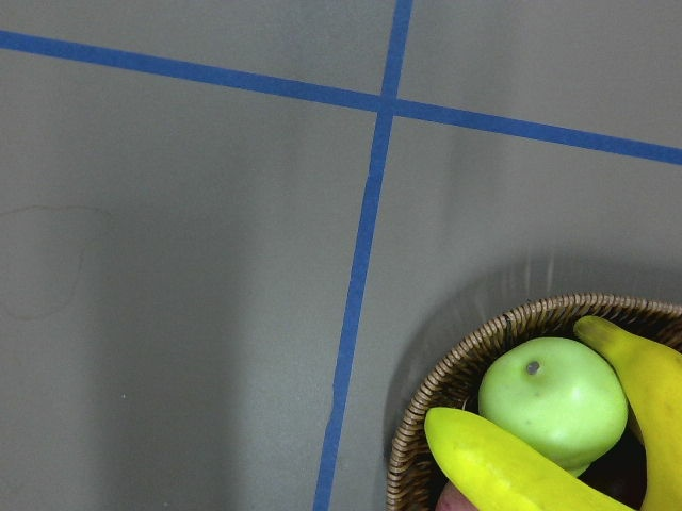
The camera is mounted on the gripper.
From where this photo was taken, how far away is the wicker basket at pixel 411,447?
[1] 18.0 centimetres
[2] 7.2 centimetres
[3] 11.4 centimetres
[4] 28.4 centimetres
[4] 28.4 centimetres
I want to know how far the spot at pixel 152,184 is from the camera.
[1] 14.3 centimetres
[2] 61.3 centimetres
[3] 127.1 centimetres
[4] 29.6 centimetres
[4] 29.6 centimetres
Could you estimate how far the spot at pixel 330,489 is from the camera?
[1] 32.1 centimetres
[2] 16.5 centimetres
[1] 32.1 centimetres
